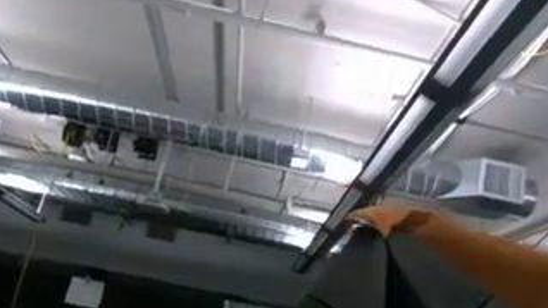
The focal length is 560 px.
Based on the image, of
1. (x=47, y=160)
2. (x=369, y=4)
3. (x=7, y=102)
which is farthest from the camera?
(x=47, y=160)

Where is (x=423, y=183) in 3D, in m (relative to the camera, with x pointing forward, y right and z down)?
(4.306, 1.181, 0.231)

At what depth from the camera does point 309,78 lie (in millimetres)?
3178

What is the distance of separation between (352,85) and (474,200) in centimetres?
175.6

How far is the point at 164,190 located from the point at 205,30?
7.839 ft

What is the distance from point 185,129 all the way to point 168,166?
83.6 cm

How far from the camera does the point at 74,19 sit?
318.5 cm

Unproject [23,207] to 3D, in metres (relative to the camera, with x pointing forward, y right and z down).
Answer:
(5.173, -2.196, 0.474)

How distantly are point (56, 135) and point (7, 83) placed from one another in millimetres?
860

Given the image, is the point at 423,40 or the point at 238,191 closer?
the point at 423,40

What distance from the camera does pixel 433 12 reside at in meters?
2.41

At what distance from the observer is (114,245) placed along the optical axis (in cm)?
519.4

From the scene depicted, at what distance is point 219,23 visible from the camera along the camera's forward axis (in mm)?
2893

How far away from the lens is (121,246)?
5.18 metres

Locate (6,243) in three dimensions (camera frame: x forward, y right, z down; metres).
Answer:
(5.039, -2.284, 0.773)

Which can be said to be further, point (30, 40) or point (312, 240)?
point (312, 240)

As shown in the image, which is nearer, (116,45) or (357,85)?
(357,85)

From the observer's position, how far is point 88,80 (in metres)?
3.85

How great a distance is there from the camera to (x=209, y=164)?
184.16 inches

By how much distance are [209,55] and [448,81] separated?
1.51m

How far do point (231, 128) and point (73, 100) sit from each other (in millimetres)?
1091

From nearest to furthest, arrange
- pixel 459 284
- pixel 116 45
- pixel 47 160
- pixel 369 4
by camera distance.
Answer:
pixel 459 284, pixel 369 4, pixel 116 45, pixel 47 160

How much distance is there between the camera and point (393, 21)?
8.309ft
